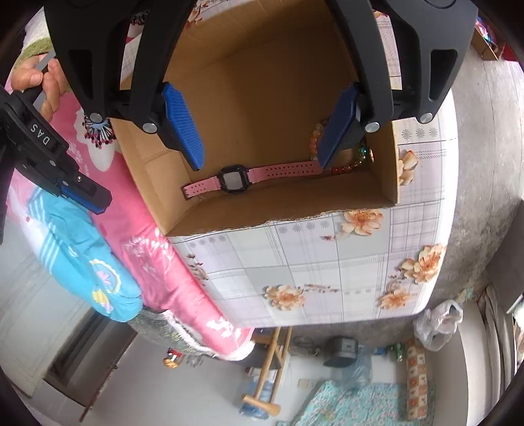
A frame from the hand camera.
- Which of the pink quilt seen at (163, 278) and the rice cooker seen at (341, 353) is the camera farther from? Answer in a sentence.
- I'd go with the rice cooker.
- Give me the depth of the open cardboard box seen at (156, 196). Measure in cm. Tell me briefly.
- Maybe 25.6 cm.
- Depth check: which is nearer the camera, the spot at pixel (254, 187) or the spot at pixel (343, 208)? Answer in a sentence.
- The spot at pixel (343, 208) is closer.
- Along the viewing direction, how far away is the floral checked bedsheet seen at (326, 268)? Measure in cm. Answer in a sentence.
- The camera is 36.8 cm from the floral checked bedsheet seen at (326, 268).
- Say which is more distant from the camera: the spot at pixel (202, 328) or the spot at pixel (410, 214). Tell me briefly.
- Looks like the spot at pixel (202, 328).
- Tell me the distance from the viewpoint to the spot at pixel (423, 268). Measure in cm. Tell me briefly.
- Looks like 30.1 cm.
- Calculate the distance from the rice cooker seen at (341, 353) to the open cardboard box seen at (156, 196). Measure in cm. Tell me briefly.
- Straight line: 154.2 cm.
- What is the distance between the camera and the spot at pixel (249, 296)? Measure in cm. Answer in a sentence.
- It's roughly 47.6 cm from the lens.
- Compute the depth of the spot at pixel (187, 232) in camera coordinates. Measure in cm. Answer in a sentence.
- I'd say 25.4 cm.
